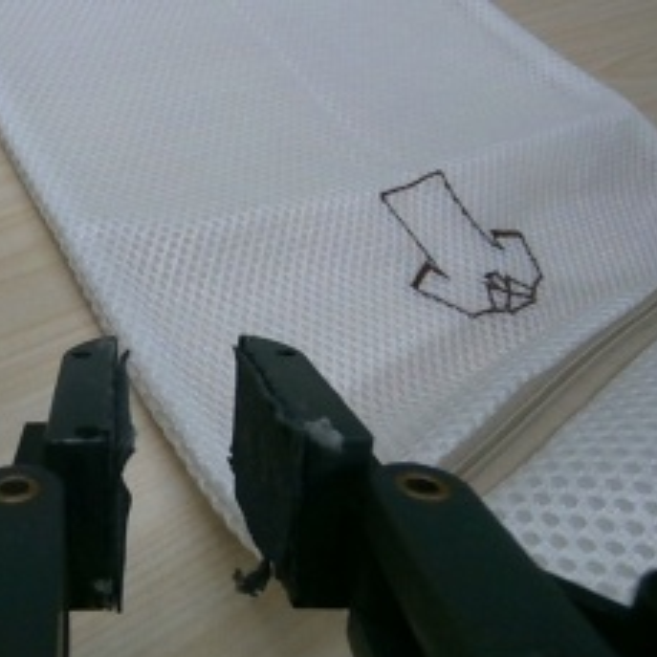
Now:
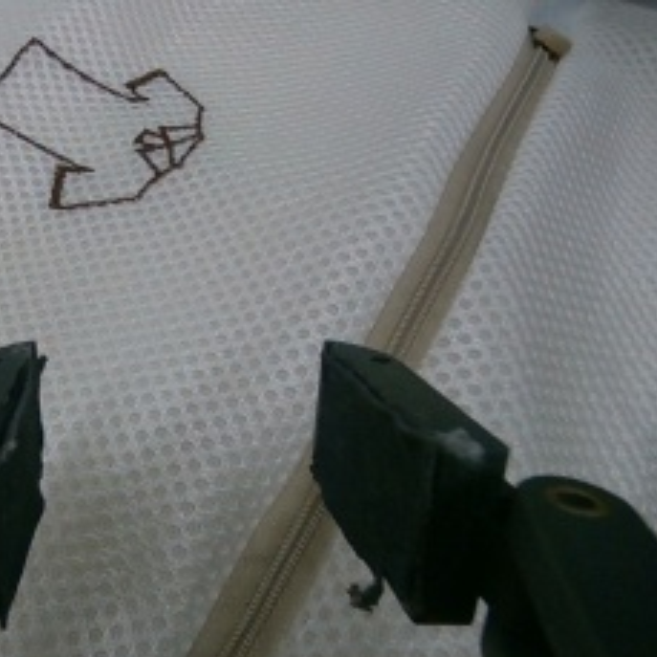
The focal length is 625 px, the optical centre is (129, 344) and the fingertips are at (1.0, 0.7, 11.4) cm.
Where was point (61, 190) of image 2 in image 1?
[422, 279]
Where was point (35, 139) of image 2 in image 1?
[417, 237]
